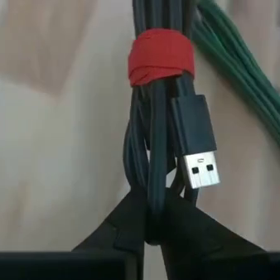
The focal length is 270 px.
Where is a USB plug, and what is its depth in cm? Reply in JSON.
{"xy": [198, 155], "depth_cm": 9.7}
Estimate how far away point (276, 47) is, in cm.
19.9
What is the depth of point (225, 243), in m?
0.062
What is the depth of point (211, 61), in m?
0.179
